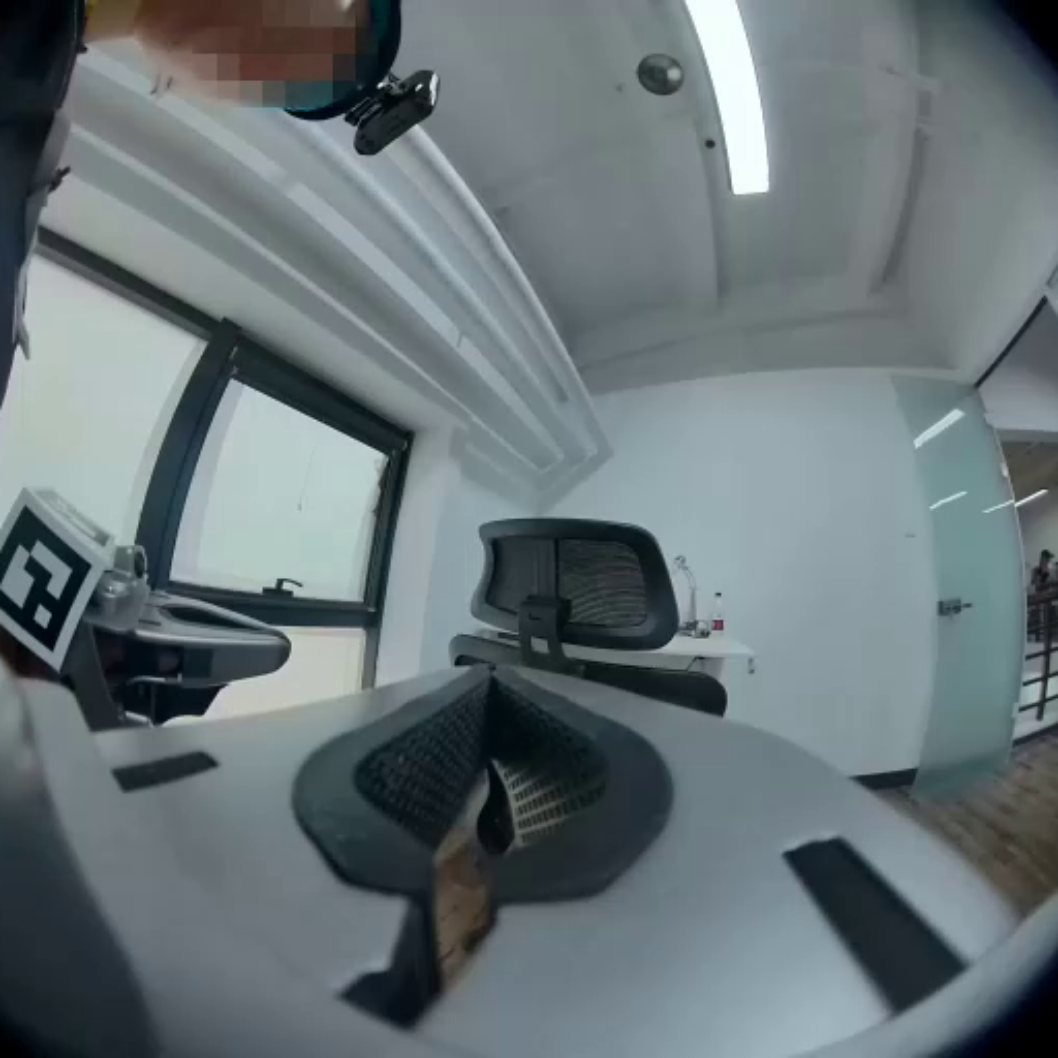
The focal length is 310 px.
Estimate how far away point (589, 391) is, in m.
2.289
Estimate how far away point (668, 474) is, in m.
1.797
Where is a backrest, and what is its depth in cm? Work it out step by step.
Pixel: (606, 571)
Endpoints: (571, 644), (585, 521)
Size in the image = sqrt((585 - 571)^2 + (644 - 521)^2) = 124 px
Physical size: about 17.3 cm
Distance from the camera = focal length * physical size / size in the image = 310 * 17.3 / 124 = 43.2 cm
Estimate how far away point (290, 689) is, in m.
1.041
